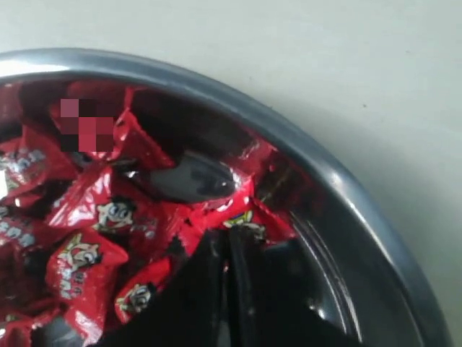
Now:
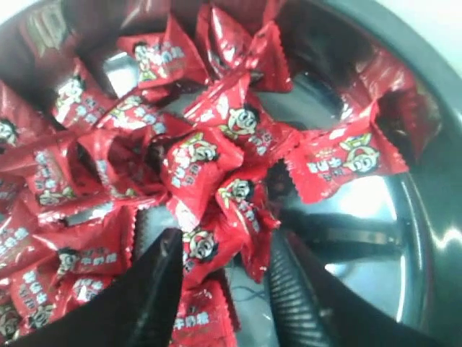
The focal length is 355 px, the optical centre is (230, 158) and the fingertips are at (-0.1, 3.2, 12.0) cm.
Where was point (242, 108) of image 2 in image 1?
[111, 201]
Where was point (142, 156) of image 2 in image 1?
[17, 274]
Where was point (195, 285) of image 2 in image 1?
out of view
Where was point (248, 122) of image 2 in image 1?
[122, 214]
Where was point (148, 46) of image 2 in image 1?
[3, 156]
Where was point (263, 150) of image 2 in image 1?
[151, 234]
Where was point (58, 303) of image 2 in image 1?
out of view
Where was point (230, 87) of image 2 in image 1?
[92, 184]
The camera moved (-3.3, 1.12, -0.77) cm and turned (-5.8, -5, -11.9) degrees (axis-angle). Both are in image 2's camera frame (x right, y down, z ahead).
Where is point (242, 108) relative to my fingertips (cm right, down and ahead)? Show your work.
Same point in image 1: (111, 201)
Lens distortion: small
With the camera's turn undone = (111, 201) rotated by (5.8, 5, 11.9) degrees = (142, 143)
Parallax in x = 142 - 242 = -100 px
Pixels from centre = 142 - 230 = -88 px
Depth = (focal length × move right - pixels from centre × move ahead) / parallax = (355 × (-3.3) - (-88) × (-0.77)) / (-100) = (-1171.5 - 67.76) / (-100) = -1239.26 / (-100) = 12.4 cm
Right of the camera = (x - centre x) × depth / focal length = (242 - 230) × 12.4 / 355 = 0.4 cm
Down from the camera = (y - centre y) × depth / focal length = (108 - 158) × 12.4 / 355 = -1.7 cm
From the fingertips = (right, down, depth) - fingertips = (0.4, -1.7, 12.4) - (-0.1, 3.2, 12.0) = (0.5, -4.9, 0.4) cm
Would the fingertips close on that exact spot? no
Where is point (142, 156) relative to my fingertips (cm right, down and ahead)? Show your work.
Same point in image 1: (17, 274)
Lens distortion: small
With the camera's turn undone = (17, 274) rotated by (5.8, 5, 11.9) degrees = (47, 191)
Parallax in x = 47 - 142 = -95 px
Pixels from centre = 47 - 230 = -183 px
Depth = (focal length × move right - pixels from centre × move ahead) / parallax = (355 × (-3.3) - (-183) × (-0.77)) / (-95) = (-1171.5 - 140.91) / (-95) = -1312.41 / (-95) = 13.8 cm
Right of the camera = (x - centre x) × depth / focal length = (142 - 230) × 13.8 / 355 = -3.4 cm
Down from the camera = (y - centre y) × depth / focal length = (156 - 158) × 13.8 / 355 = -0.1 cm
From the fingertips = (right, down, depth) - fingertips = (-3.4, -0.1, 13.8) - (-0.1, 3.2, 12.0) = (-3.3, -3.3, 1.8) cm
Would the fingertips close on that exact spot? no
